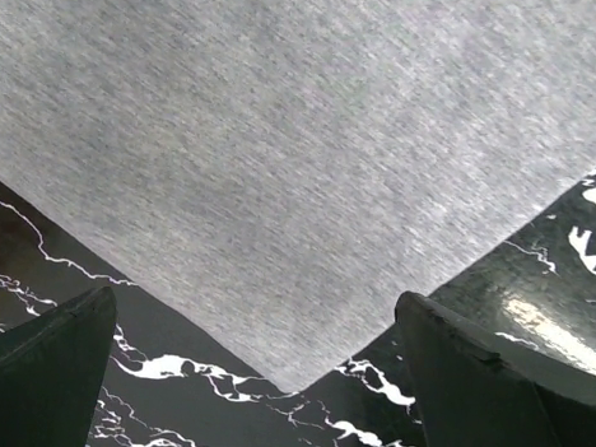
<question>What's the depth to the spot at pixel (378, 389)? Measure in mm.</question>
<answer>243 mm</answer>
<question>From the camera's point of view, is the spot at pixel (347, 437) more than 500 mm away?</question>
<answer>no</answer>
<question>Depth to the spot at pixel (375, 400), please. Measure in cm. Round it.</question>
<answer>25 cm</answer>
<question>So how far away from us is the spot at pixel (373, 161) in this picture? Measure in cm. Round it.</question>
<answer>19 cm</answer>
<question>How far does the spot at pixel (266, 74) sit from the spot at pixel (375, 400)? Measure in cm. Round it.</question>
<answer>16 cm</answer>
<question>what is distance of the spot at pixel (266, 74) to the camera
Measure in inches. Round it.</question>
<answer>7 in</answer>
